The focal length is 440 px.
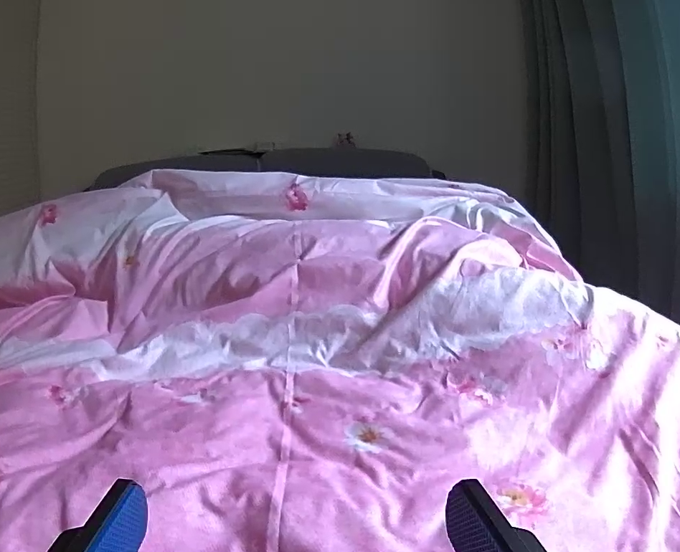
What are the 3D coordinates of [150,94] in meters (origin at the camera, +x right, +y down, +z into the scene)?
(-1.053, -1.104, 2.264)

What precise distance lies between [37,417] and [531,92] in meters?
2.75

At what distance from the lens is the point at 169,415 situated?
1.651 feet

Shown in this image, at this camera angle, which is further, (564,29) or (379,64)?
(379,64)

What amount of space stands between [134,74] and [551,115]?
2.31 meters

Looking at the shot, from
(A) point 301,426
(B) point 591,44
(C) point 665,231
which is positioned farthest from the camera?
(B) point 591,44

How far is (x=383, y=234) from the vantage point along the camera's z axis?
824mm

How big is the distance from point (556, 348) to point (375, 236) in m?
0.38

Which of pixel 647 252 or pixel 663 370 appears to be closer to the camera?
pixel 663 370

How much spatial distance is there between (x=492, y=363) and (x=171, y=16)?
260.5 centimetres

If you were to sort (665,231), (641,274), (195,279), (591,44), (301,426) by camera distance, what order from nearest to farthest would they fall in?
(301,426) < (195,279) < (665,231) < (641,274) < (591,44)

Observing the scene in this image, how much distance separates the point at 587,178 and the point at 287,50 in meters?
1.74

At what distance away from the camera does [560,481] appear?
16.13 inches

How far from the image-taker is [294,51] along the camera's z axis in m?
2.33

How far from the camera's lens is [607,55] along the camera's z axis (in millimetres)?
1581

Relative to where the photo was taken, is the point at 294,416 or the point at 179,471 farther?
the point at 294,416

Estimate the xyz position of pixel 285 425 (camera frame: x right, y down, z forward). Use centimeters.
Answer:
(-6.7, 18.5, 52.3)

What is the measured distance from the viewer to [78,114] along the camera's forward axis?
220.3 centimetres

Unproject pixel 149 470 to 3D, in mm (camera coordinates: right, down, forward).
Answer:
(-196, 196, 392)

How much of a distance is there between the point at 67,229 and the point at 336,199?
594 millimetres

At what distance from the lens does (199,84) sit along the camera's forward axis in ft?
7.55

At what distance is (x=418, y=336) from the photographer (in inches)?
25.11

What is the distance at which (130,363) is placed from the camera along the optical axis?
62.5 cm
